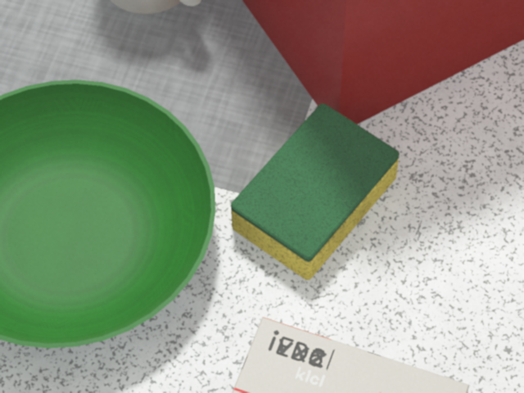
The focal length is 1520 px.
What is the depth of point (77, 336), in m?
0.924
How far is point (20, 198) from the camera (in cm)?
99.6
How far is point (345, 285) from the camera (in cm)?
96.7
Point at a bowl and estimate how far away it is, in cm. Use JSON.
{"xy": [95, 211], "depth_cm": 99.0}
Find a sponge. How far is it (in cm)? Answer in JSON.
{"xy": [314, 191], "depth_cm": 96.3}
